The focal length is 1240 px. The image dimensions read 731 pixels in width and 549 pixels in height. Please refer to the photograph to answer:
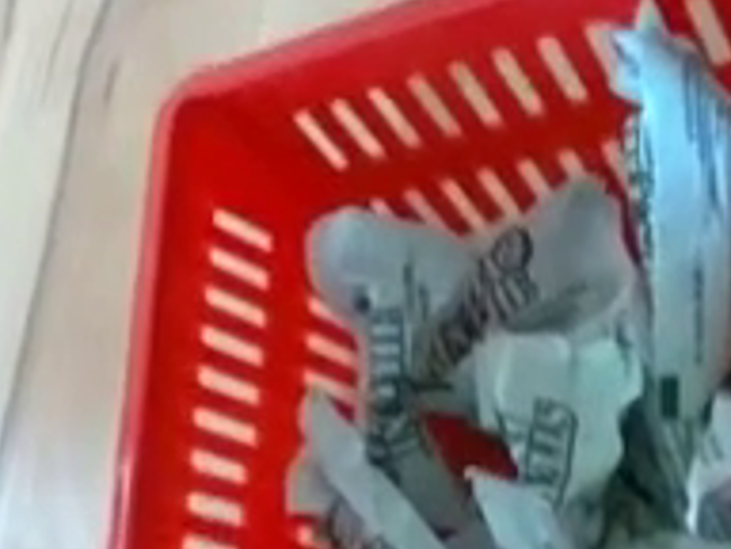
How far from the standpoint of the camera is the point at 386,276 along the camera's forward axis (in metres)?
0.20

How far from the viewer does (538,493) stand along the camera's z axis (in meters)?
0.17

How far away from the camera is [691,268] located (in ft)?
0.57

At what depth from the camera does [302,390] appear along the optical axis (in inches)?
8.34

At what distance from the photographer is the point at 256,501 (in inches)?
7.88

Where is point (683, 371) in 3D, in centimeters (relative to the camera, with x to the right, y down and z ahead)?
(4.3, 1.4, 17.3)

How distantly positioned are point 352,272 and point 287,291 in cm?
2.0

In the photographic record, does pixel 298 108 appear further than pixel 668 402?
Yes

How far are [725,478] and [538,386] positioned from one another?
30 millimetres

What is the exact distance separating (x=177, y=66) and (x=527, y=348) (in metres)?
0.15

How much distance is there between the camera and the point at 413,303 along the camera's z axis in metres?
0.20

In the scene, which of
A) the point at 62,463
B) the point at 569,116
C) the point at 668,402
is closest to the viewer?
the point at 668,402

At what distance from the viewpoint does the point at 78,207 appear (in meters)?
0.30

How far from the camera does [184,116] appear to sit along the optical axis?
0.20 metres

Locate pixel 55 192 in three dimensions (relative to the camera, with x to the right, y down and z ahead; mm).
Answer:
(-78, -20, 306)

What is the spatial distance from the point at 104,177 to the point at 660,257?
16.2cm

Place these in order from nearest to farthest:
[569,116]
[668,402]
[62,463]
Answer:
[668,402] < [569,116] < [62,463]

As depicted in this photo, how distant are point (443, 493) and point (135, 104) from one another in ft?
0.49

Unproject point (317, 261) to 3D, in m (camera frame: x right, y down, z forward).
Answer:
(-0.008, -0.002, 0.201)

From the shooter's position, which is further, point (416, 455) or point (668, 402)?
point (416, 455)

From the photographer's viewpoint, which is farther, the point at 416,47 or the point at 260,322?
the point at 260,322

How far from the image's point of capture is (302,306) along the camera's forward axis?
0.22 metres
